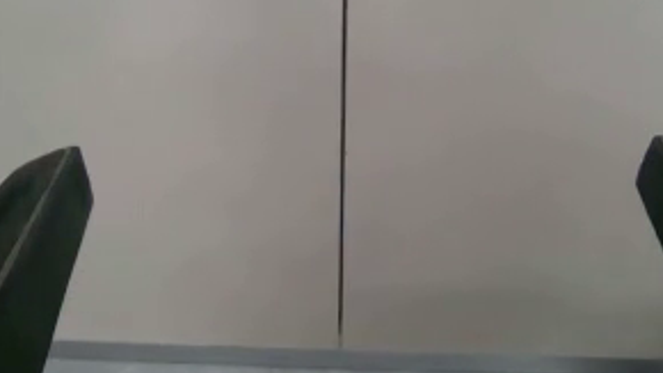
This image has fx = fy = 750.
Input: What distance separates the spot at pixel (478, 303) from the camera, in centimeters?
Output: From where the picture was taken, the spot at pixel (478, 303) is about 62.0 cm away.
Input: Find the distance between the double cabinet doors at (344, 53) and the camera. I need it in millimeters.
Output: From the lens, the double cabinet doors at (344, 53) is about 464 mm away.
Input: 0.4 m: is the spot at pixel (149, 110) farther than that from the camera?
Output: yes
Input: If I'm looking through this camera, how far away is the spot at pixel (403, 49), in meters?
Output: The distance between the lens and the spot at pixel (403, 49) is 0.457 m.
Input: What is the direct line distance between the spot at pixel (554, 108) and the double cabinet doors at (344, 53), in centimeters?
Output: Going straight from the spot at pixel (554, 108) to the double cabinet doors at (344, 53) covers 14.2 cm.
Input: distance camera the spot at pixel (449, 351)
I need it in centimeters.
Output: The camera sees the spot at pixel (449, 351) at a depth of 66.4 cm.
